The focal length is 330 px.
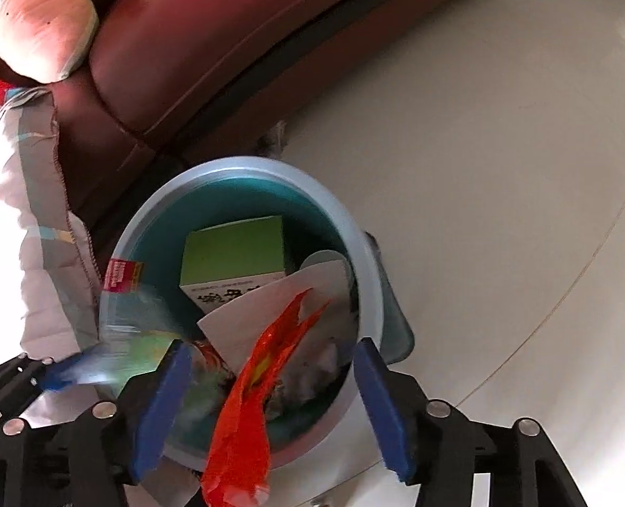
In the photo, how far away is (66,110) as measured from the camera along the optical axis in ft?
1.38

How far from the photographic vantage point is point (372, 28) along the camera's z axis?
561 millimetres

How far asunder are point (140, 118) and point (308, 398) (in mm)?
440

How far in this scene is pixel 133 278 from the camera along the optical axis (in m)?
0.27

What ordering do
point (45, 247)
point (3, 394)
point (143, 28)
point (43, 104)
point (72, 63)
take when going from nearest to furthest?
point (3, 394) < point (45, 247) < point (43, 104) < point (143, 28) < point (72, 63)

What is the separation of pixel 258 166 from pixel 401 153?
526mm

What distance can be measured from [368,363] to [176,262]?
258mm

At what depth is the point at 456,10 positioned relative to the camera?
72.2cm

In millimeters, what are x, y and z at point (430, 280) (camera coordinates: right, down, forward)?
(222, 49, 591)

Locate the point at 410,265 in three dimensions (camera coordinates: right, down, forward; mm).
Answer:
(188, 21, 610)

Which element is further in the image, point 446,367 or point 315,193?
point 446,367

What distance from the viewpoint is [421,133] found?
2.197 ft

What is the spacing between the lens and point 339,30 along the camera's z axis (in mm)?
522

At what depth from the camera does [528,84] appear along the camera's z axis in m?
0.62

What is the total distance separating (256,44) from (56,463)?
554mm

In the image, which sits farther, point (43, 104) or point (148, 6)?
point (148, 6)

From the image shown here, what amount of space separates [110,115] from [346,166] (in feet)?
1.59

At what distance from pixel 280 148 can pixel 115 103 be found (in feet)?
1.38

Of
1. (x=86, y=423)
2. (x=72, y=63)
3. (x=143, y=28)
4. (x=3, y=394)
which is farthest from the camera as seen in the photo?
(x=72, y=63)

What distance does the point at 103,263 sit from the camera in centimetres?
54.4

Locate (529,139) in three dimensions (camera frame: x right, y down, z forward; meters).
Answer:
(0.494, -0.255, 0.590)

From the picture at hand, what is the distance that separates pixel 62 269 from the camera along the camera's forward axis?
9.48 inches

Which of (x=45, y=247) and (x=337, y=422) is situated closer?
(x=337, y=422)
